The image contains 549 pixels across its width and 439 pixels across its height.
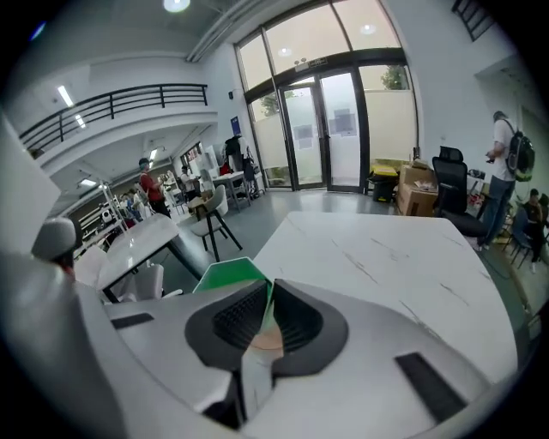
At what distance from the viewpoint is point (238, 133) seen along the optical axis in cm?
297.8

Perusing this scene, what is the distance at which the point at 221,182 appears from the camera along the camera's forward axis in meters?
2.528

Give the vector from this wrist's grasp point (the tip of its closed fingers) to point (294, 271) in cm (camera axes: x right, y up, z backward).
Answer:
(6.2, -8.6, -20.1)

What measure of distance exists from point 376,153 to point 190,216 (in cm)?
462.3

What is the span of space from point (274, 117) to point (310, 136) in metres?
1.019

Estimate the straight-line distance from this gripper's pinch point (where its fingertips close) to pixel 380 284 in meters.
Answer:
0.279

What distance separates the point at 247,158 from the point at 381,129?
2.814 metres

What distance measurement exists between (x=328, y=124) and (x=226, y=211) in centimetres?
246.2

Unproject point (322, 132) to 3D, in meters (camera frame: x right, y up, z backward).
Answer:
(0.981, 1.661, -2.231)

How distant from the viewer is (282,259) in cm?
35.3

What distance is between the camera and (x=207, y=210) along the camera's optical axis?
160.4 centimetres

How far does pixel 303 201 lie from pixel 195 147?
516.6cm

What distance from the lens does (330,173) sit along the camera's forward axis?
254.2 centimetres

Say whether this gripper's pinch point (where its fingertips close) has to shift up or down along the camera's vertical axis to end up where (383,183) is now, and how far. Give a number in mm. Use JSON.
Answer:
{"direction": "up", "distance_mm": 597}

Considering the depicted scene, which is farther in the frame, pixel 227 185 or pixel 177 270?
pixel 227 185

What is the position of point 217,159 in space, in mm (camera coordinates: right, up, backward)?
(-1663, 1687, -3561)

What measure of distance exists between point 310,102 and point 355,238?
9.581ft

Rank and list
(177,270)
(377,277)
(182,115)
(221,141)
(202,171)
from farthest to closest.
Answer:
(202,171) > (221,141) > (182,115) > (177,270) > (377,277)

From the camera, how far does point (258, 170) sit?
3042mm

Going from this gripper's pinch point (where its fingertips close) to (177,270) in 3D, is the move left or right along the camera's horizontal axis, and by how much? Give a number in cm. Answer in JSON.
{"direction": "left", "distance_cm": 125.4}

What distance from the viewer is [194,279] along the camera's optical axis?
126.4 cm

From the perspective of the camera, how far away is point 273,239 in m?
0.443

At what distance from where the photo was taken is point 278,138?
111.82 inches

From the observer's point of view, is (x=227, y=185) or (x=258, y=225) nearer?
(x=258, y=225)

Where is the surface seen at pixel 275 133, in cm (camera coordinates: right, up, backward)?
(7.3, 198.4, -280.8)

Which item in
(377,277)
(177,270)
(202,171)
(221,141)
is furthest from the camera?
(202,171)
